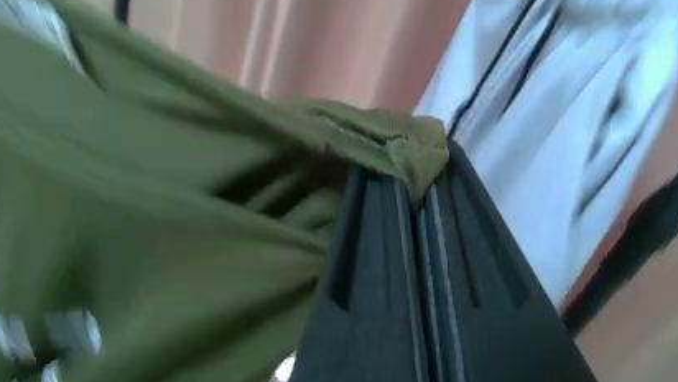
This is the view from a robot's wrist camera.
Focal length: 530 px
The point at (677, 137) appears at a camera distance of 23 in.
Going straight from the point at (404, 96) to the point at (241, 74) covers 11 in.
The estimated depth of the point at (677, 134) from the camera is 23 in.
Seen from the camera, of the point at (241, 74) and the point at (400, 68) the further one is the point at (241, 74).
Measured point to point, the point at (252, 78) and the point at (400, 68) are 11 in apart.
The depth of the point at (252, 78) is 36 in.
